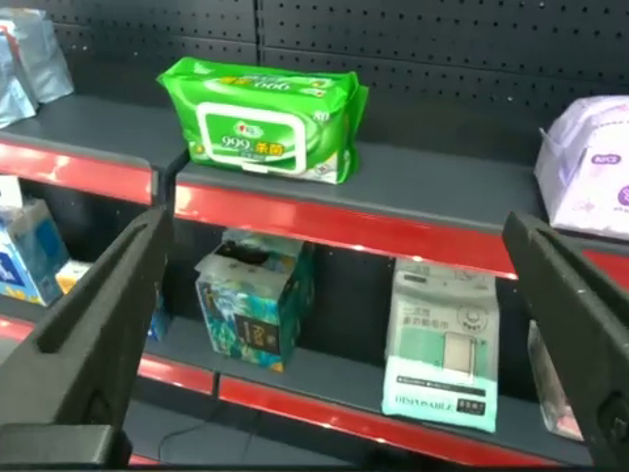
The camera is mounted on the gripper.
Prompt: How far is point (283, 366) from me, looking through this camera (cm)? Digits only.
Response: 71.4

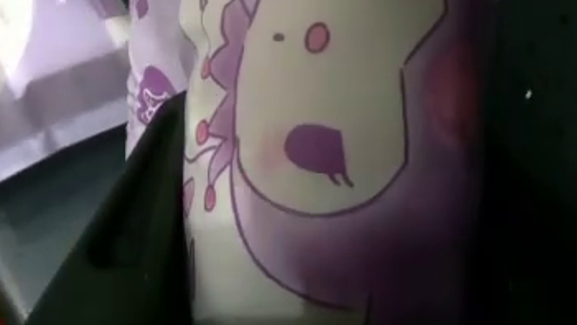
Prompt: How far is point (12, 157) from me, looking through this camera (cm)? Digits only.
Response: 20.9

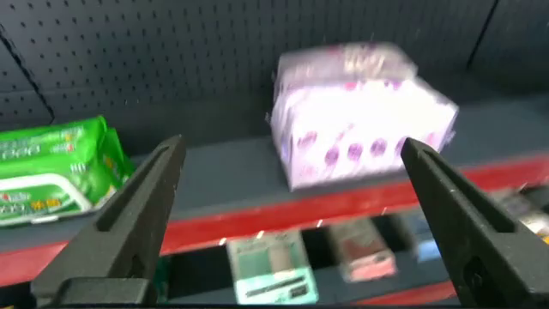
Prompt: How far is point (479, 35) from me, looking through this camera (cm)? Digits only.
Response: 59.8

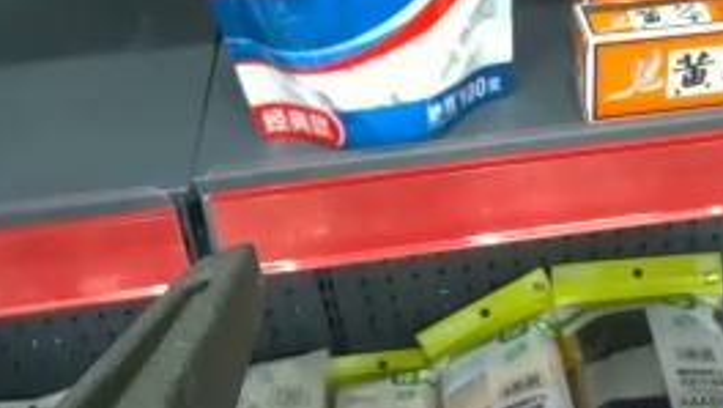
Prompt: How far is point (94, 53) from me, looking through this camera (cm)? Digits only.
Response: 54.0

